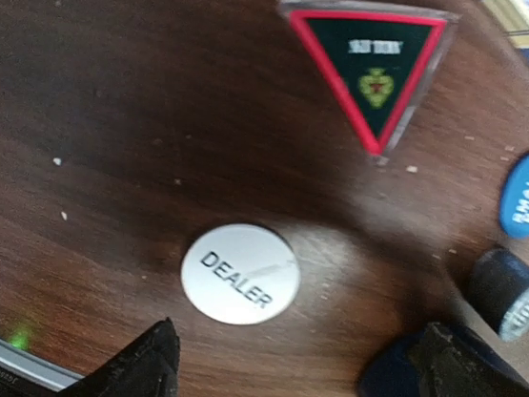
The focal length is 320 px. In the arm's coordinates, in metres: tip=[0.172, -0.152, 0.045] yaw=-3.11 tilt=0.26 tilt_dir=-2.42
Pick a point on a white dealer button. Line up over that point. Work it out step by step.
White dealer button: at (239, 270)
Going straight down, the gripper lands at: (280, 283)
Error right in the image ≈ -0.017 m
Error up in the image ≈ 0.008 m
Image right, in the arm's axes = (cos(yaw), sin(yaw)) = (cos(-3.11), sin(-3.11)) = (-1.000, -0.032)
Image up, in the arm's axes = (-sin(yaw), cos(yaw)) = (0.032, -1.000)
Move = error right × image right + error up × image up = -0.017 × (-1.000, -0.032) + 0.008 × (0.032, -1.000) = (0.017, -0.007) m
Goal = tip + move = (0.172, -0.152) + (0.017, -0.007) = (0.189, -0.159) m
Length of the move = √(0.017² + (-0.007)²) = 0.018 m
Already lined up (within 0.02 m)? 0.018 < 0.02, so yes
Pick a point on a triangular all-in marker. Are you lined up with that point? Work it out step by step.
Triangular all-in marker: at (376, 52)
Going straight down, the gripper lands at: (280, 283)
Error right in the image ≈ 0.035 m
Error up in the image ≈ 0.090 m
Image right, in the arm's axes = (cos(yaw), sin(yaw)) = (cos(-3.11), sin(-3.11)) = (-1.000, -0.032)
Image up, in the arm's axes = (-sin(yaw), cos(yaw)) = (0.032, -1.000)
Move = error right × image right + error up × image up = 0.035 × (-1.000, -0.032) + 0.090 × (0.032, -1.000) = (-0.032, -0.091) m
Goal = tip + move = (0.172, -0.152) + (-0.032, -0.091) = (0.140, -0.243) m
Length of the move = √((-0.032)² + (-0.091)²) = 0.096 m
Lined up (within 0.02 m)? 0.096 ≥ 0.02, so no
